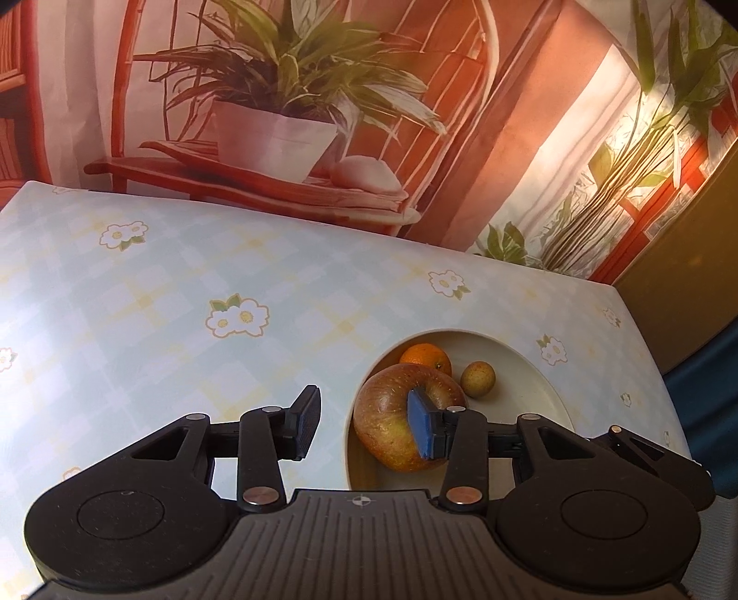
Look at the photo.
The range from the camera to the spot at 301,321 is 25 centimeters.
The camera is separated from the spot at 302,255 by 29 centimeters.
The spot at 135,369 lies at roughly 19 centimeters from the camera.
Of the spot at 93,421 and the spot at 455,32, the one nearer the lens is the spot at 93,421.
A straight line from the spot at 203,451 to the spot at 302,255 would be 23 centimeters long.
